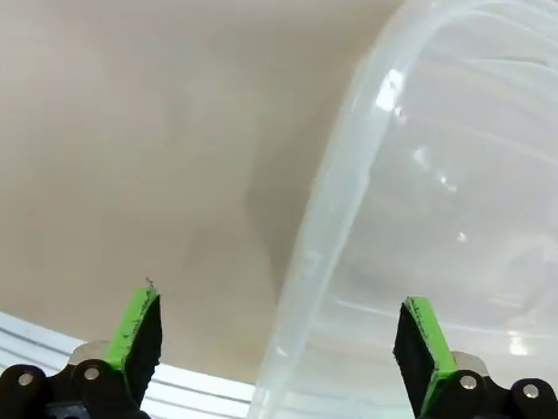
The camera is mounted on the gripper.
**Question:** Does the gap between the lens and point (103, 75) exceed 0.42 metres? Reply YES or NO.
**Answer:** NO.

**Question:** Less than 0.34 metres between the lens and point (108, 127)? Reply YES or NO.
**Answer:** YES.

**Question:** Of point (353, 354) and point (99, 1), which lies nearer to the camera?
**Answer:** Point (99, 1).

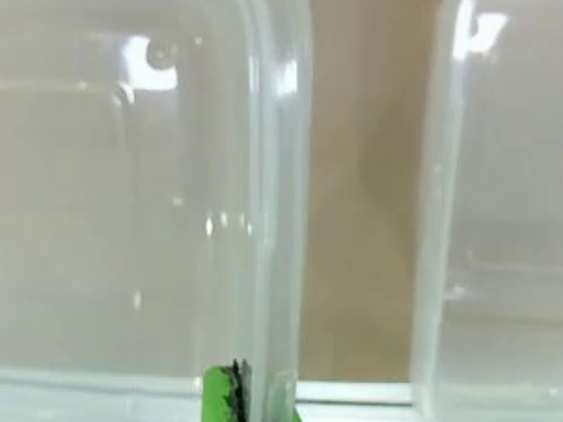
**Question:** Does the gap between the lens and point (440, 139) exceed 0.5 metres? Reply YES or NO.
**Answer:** NO.

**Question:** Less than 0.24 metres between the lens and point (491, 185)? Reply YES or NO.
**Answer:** NO.

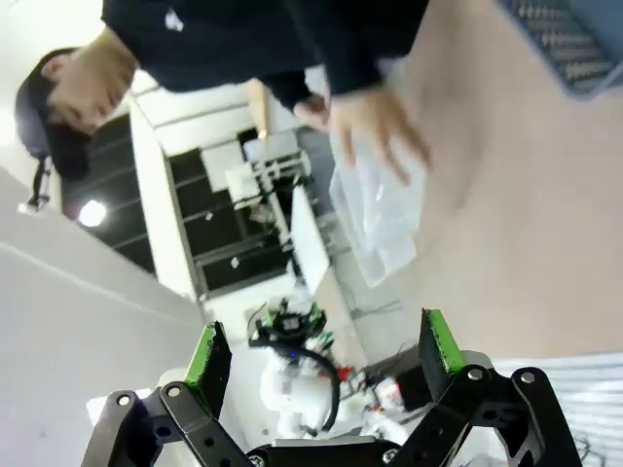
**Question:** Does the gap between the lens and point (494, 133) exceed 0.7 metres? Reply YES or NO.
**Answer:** NO.

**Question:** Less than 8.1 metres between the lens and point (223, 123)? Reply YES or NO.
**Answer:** YES.

